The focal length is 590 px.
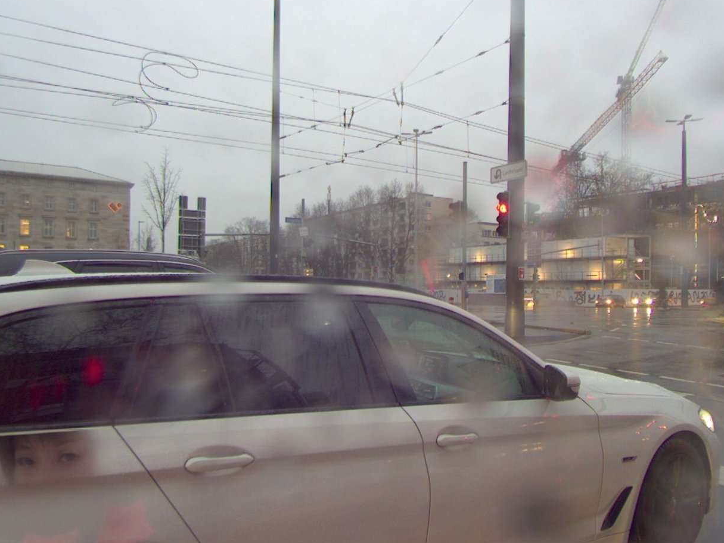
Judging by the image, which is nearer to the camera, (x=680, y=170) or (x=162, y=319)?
(x=162, y=319)

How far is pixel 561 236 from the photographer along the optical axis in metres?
81.3

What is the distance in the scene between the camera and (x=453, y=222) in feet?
51.0

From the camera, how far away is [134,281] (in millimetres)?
2025

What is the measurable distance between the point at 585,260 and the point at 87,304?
81871 millimetres

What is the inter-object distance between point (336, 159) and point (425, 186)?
855 cm

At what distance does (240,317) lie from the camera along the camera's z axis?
2.20 meters

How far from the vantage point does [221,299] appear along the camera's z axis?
216 centimetres

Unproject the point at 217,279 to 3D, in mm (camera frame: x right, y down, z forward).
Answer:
(-536, 29, 2159)

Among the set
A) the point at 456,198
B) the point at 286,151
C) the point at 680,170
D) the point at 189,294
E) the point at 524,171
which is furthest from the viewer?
the point at 680,170

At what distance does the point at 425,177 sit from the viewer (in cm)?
1542

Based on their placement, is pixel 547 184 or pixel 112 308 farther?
pixel 547 184

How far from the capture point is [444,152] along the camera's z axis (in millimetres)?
15093

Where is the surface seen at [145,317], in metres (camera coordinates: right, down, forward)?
(-0.77, 0.16, 2.04)

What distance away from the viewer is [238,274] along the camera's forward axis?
225 centimetres

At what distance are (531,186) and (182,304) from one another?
13.7m

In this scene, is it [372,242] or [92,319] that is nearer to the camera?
[92,319]

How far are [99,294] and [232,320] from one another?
1.51 feet

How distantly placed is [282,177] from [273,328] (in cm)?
2145

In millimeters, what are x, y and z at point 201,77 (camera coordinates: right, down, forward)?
(-490, -568, 1772)

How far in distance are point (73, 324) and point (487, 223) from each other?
14.0 m

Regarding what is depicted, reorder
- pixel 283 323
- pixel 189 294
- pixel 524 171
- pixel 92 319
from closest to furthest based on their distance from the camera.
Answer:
pixel 92 319 < pixel 189 294 < pixel 283 323 < pixel 524 171

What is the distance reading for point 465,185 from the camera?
1540 centimetres
